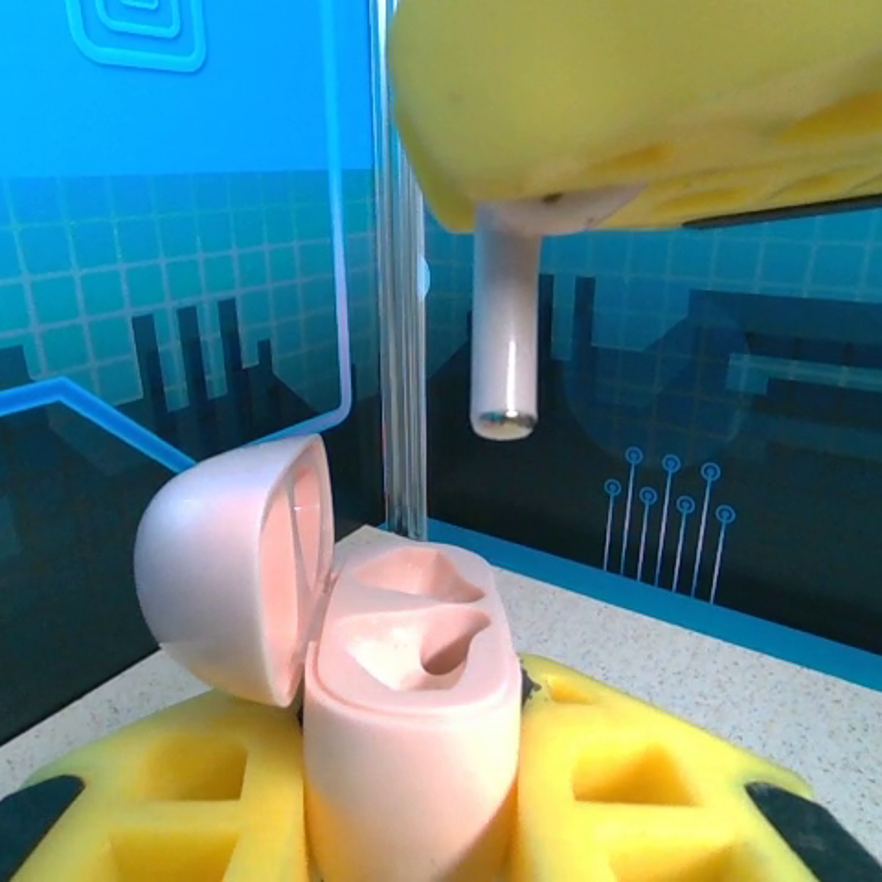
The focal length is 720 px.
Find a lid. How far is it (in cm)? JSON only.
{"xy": [236, 542], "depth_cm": 6.9}
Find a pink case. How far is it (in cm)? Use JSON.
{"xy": [397, 647], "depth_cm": 7.6}
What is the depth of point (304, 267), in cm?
70.2
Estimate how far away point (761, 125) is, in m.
0.04
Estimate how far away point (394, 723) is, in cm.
6.2
